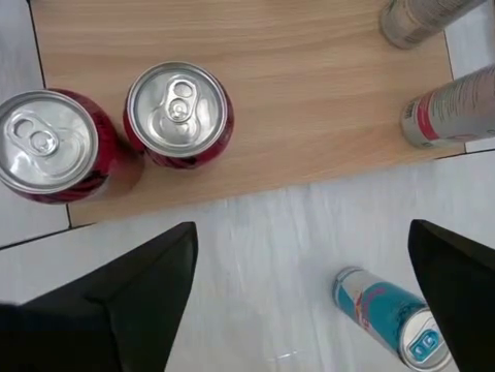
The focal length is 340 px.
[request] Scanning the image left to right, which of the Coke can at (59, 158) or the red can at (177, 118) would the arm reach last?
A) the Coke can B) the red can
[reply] B
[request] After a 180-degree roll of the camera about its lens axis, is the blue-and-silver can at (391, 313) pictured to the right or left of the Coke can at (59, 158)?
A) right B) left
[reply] B
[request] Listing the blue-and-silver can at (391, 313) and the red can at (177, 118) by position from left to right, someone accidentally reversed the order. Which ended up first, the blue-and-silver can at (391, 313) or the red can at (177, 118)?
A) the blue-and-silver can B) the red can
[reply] A
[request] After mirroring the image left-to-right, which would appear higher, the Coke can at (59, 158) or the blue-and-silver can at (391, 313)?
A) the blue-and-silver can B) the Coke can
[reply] B
